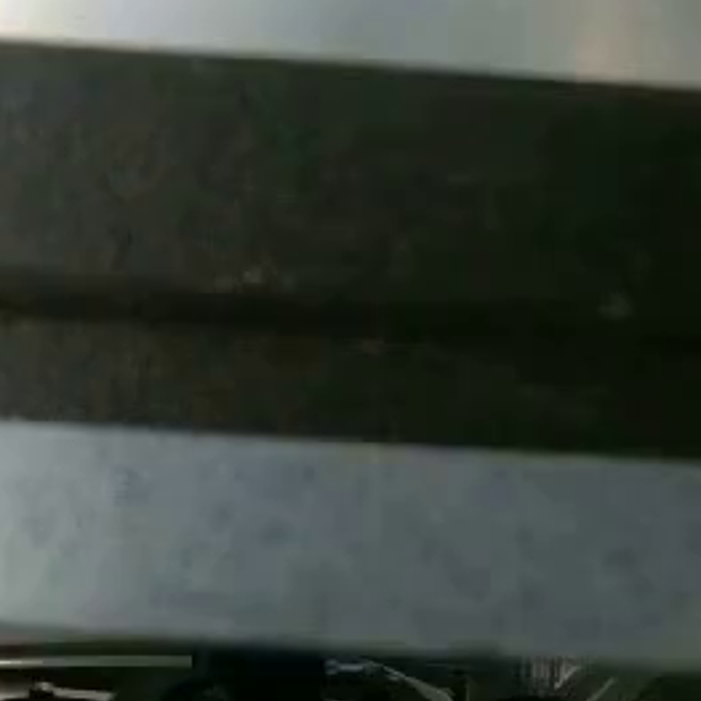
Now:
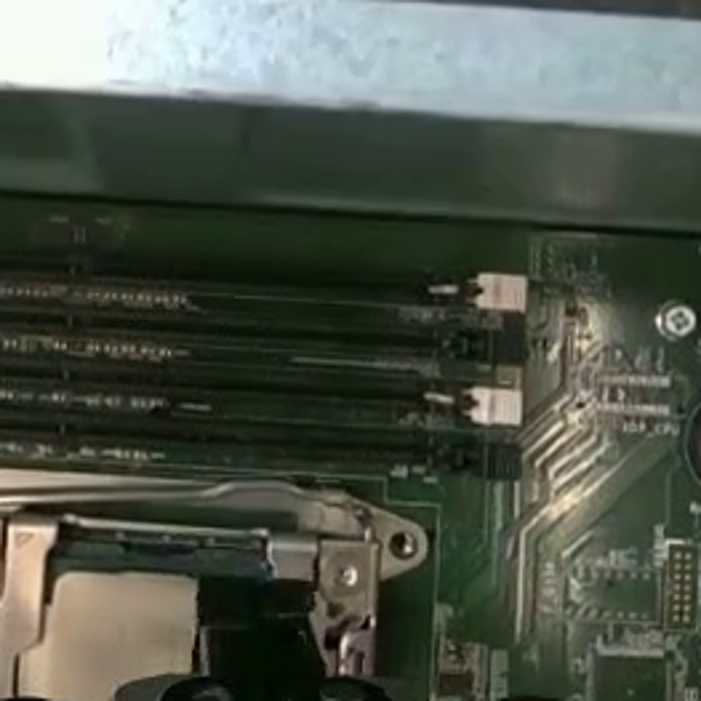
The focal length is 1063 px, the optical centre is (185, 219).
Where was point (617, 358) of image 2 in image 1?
hidden
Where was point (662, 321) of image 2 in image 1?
out of view
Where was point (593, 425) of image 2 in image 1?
hidden
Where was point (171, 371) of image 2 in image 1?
hidden
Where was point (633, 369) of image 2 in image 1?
hidden
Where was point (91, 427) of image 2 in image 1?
hidden
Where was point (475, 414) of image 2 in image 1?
hidden
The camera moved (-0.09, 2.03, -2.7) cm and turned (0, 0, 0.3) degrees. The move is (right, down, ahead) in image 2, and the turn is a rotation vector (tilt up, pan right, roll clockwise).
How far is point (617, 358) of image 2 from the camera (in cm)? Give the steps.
Match in image 1: hidden, so can't triangulate
Depth ≈ 20.8 cm
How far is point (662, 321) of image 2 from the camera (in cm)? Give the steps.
Match in image 1: out of view, so can't triangulate
Depth ≈ 20.7 cm
